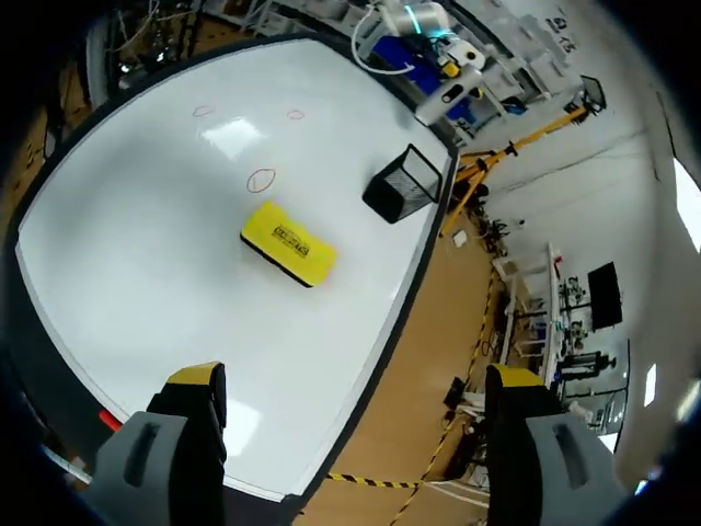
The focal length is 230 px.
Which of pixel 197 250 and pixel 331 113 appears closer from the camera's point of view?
pixel 197 250

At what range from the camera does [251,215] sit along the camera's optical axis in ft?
0.836

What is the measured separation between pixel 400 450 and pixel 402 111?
175.1 cm

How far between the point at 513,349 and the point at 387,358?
2905 millimetres

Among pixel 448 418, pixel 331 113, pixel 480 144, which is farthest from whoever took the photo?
pixel 480 144

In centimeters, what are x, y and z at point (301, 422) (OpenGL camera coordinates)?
(-6.4, -18.3, -22.5)

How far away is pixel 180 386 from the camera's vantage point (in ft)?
0.187

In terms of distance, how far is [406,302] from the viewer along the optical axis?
362 mm

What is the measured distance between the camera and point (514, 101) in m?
1.047

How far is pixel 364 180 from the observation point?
0.370m

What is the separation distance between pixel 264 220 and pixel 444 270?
169.6 cm

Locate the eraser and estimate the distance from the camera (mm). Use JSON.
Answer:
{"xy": [286, 242], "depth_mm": 243}

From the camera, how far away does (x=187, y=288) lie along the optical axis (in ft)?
0.645

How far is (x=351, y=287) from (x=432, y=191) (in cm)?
18.6

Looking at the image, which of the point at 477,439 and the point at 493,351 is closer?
the point at 477,439

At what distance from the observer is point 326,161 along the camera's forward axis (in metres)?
0.337

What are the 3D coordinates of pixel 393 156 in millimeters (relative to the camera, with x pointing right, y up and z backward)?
(78, 233, -437)

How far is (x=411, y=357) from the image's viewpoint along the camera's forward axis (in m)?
1.362
